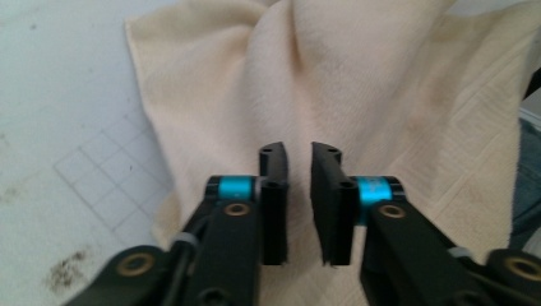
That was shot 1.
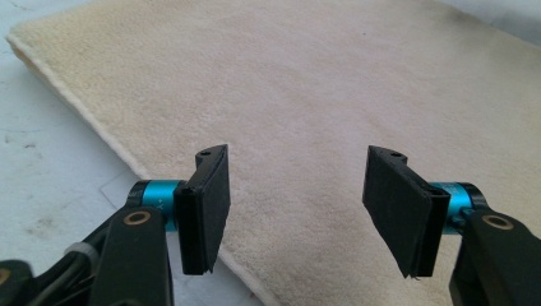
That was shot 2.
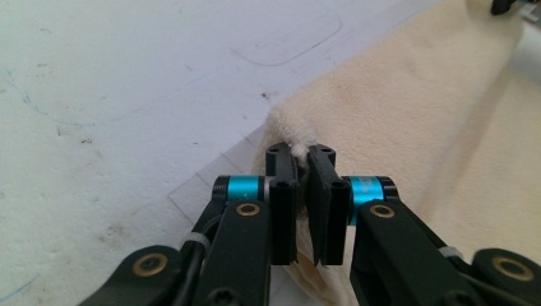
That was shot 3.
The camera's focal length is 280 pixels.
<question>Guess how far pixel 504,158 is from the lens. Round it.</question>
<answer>23 cm</answer>
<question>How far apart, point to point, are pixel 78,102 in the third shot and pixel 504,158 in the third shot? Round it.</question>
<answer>32 cm</answer>
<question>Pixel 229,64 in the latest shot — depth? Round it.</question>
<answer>21 cm</answer>
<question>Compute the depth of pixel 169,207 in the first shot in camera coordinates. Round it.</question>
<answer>17 cm</answer>
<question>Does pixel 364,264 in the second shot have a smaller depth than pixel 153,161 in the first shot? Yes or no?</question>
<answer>yes</answer>
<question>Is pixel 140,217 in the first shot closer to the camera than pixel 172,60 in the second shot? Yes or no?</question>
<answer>yes</answer>
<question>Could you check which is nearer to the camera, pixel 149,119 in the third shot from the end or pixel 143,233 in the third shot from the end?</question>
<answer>pixel 143,233 in the third shot from the end</answer>
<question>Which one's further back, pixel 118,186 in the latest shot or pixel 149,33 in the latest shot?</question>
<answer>pixel 149,33 in the latest shot</answer>
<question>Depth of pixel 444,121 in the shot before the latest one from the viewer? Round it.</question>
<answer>21 cm</answer>
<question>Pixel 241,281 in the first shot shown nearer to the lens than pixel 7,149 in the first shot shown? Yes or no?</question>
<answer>yes</answer>
